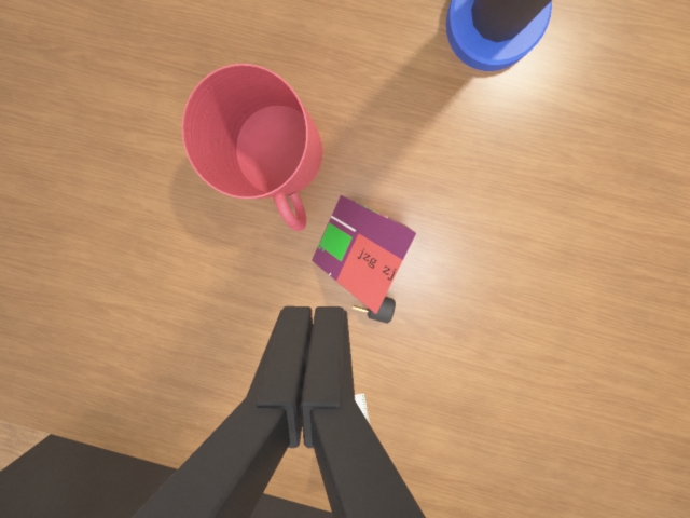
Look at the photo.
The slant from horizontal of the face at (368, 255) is 47 degrees.
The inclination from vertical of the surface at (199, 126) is 1 degree.
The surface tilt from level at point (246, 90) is 89 degrees.
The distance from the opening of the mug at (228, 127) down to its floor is 0.10 m.
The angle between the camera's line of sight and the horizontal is 79 degrees.
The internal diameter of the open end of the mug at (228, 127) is 0.09 m.
